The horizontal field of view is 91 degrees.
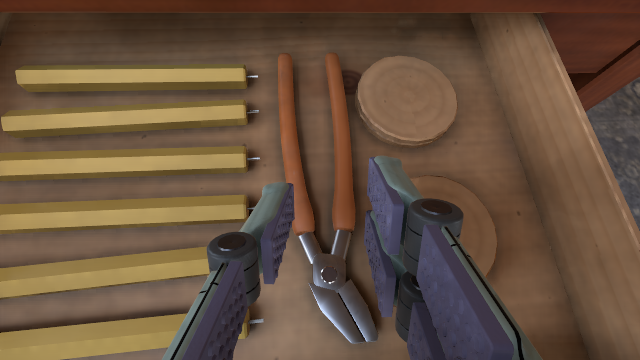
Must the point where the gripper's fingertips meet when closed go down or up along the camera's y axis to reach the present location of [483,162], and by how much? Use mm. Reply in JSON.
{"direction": "up", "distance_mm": 32}

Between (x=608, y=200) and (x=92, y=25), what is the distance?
44.1 cm

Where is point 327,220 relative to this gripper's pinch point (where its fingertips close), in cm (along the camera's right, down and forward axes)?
(0.2, 1.5, 11.5)

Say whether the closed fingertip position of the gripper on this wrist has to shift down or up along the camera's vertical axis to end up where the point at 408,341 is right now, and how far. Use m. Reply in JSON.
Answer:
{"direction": "down", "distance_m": 0.033}

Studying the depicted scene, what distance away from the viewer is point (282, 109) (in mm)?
262

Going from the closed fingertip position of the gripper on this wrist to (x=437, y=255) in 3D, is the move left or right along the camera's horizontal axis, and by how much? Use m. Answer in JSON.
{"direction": "right", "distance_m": 0.023}

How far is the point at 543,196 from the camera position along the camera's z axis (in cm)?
25.6

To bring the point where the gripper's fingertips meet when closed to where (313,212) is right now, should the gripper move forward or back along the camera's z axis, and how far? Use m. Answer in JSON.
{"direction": "forward", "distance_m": 0.117}

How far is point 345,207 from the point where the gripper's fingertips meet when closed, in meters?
0.104

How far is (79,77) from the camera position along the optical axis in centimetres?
25.5

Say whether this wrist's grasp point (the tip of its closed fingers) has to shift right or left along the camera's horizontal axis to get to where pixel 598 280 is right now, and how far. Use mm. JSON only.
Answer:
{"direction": "right", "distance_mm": 185}

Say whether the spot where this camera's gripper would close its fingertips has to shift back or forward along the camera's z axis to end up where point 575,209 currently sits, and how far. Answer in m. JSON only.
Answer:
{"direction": "forward", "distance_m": 0.099}

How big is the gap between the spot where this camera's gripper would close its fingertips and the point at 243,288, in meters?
0.049

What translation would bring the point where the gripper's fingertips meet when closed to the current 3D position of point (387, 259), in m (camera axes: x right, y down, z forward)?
(0.020, 0.012, -0.018)

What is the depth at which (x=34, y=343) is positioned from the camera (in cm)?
18.5

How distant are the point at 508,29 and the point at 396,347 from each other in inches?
11.26

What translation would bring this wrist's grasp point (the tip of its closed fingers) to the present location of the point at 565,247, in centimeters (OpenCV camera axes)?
(18.2, 3.5, 10.9)

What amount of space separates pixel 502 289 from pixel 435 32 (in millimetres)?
253

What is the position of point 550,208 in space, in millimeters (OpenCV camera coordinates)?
(183, 23, 250)

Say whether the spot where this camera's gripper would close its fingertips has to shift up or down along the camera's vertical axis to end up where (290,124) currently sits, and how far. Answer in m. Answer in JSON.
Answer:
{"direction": "up", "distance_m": 0.062}
